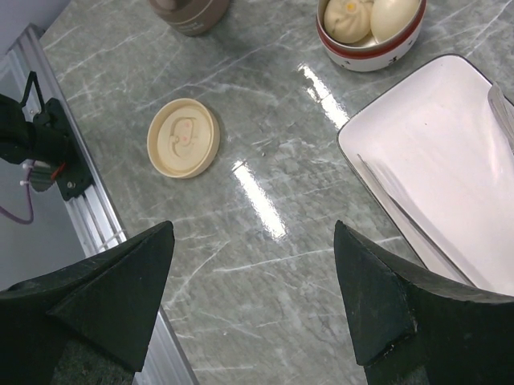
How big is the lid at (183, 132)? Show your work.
True span ~ 11.7 cm
Edge pixels: (183, 99), (183, 177)
Span in pixels = 177 - 99 = 78 px
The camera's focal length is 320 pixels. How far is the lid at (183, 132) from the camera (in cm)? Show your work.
Distance from the camera = focal length * true span / span in pixels = 320 * 11.7 / 78 = 48.0 cm
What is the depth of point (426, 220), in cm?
33.4
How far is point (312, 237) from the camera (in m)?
0.39
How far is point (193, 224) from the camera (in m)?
0.46
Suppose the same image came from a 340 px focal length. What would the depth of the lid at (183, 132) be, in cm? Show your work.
Distance from the camera = focal length * true span / span in pixels = 340 * 11.7 / 78 = 51.0 cm
